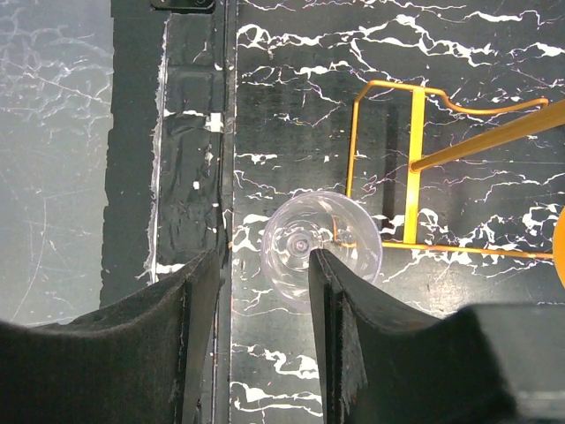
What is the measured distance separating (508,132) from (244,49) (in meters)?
0.28

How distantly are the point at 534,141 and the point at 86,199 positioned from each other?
1.581 feet

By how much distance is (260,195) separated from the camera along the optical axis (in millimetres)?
362

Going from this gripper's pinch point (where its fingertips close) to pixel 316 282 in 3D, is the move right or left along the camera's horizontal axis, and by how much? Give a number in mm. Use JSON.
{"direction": "right", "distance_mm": 21}

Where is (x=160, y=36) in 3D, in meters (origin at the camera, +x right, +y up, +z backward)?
(-0.133, 0.192, -0.371)

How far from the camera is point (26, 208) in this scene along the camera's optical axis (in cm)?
35.8

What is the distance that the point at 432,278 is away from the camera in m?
0.36

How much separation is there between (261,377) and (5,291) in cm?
27.7

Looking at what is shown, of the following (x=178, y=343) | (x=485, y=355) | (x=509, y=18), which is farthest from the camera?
(x=509, y=18)

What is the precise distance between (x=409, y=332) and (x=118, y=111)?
392 millimetres

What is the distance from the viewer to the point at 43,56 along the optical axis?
1.208 feet

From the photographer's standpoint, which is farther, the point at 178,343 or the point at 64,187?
the point at 64,187

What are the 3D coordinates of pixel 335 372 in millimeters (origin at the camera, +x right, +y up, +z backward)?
(15, -44, -97)

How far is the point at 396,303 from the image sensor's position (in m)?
0.09

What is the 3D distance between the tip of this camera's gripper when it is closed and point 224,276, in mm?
220

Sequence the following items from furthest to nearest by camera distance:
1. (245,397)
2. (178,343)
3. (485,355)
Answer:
(245,397) > (178,343) > (485,355)

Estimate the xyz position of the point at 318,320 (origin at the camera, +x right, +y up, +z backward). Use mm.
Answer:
(13, -39, -129)

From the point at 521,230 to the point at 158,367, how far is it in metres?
0.41

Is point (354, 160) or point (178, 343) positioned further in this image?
point (354, 160)

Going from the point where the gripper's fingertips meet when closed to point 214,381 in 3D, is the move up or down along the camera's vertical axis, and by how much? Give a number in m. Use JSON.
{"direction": "down", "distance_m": 0.152}

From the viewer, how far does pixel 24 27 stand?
1.215ft

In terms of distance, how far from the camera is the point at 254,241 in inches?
14.13

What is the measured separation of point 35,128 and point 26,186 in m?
0.06

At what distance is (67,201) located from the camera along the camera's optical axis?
0.36 metres

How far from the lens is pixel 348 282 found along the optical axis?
0.10 meters

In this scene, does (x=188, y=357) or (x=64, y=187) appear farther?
(x=64, y=187)

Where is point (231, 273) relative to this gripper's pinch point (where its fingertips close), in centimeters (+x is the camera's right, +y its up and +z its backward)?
(-4.5, -4.3, -20.9)
